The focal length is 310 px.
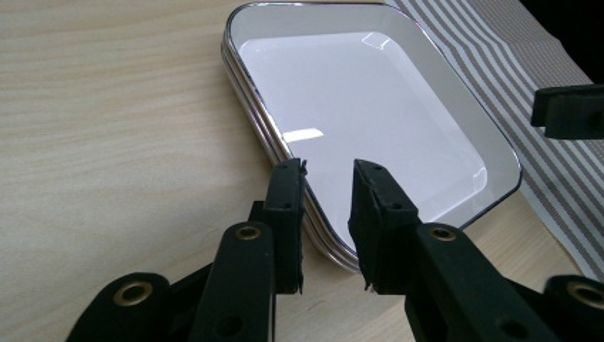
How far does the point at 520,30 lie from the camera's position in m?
0.391

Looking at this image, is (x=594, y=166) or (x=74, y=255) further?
(x=594, y=166)

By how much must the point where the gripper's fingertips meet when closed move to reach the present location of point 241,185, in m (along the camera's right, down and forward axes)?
(-0.039, 0.000, 0.035)

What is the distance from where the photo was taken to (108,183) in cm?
12.7

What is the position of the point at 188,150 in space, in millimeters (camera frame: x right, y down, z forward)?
(-54, -10, 147)

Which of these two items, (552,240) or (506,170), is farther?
(552,240)

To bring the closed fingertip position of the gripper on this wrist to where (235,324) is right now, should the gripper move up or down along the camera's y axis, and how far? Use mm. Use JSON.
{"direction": "down", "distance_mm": 16}

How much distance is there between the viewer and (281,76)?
0.185 m

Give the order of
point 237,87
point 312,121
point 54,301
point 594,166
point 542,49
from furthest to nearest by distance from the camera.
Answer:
1. point 542,49
2. point 594,166
3. point 312,121
4. point 237,87
5. point 54,301

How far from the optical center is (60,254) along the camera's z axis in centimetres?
11.0

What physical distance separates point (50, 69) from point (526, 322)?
188mm

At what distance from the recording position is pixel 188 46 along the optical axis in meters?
0.175

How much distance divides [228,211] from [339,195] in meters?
0.058

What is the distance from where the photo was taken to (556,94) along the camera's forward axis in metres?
0.186

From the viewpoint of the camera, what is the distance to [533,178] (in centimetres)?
24.6

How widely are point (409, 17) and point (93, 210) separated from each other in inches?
8.98

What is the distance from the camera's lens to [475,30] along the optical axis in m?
0.336

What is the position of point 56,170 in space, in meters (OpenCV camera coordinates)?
(-0.098, 0.000, 0.122)

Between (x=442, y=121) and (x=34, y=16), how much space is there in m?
0.244

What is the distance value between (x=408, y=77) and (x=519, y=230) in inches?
5.23

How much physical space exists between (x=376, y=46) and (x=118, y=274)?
0.220 m

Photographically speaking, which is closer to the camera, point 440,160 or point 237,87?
point 237,87

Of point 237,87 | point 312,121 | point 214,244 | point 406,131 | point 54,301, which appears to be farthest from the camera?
point 406,131

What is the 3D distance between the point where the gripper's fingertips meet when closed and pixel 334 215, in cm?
4.6

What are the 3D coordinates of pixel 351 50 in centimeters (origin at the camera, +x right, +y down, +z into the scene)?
(3.5, -8.7, 22.2)

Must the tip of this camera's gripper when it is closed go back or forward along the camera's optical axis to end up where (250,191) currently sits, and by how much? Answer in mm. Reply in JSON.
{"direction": "forward", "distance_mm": 35}

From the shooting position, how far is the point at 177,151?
144 millimetres
